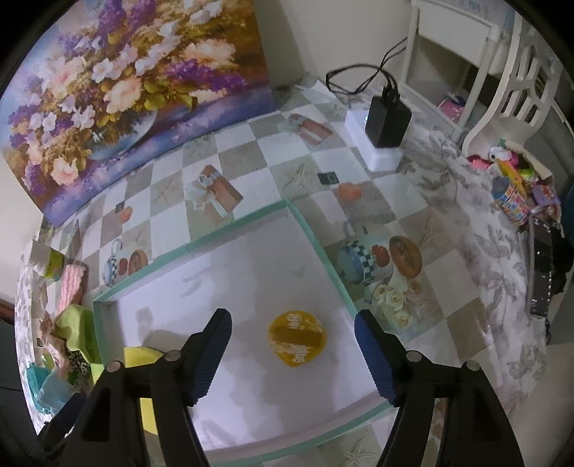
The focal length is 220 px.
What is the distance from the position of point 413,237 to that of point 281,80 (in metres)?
0.411

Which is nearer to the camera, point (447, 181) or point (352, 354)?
point (352, 354)

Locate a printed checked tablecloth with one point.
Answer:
(272, 151)

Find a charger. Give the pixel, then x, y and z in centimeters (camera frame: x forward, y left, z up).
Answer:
(387,121), at (20.9, -11.5, 15.5)

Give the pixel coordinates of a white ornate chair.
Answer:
[517,96]

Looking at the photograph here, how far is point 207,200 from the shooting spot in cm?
27.3

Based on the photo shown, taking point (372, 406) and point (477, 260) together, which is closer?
point (372, 406)

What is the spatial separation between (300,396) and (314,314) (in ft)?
0.282

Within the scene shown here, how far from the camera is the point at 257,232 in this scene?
0.246 m

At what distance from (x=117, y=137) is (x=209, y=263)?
12.14 inches

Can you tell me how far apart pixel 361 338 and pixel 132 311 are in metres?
0.270

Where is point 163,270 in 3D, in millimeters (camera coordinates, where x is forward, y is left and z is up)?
(231, 152, -21)

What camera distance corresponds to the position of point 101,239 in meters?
0.272

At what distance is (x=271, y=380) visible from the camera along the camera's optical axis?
7.49 inches

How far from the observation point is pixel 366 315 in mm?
102

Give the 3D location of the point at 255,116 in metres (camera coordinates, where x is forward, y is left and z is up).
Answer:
(0.337, 0.064, 0.245)

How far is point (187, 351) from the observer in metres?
0.075

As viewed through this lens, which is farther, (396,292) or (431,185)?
(431,185)

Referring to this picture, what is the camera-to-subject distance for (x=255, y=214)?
22.9 cm

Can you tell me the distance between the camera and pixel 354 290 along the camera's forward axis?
8.62 inches
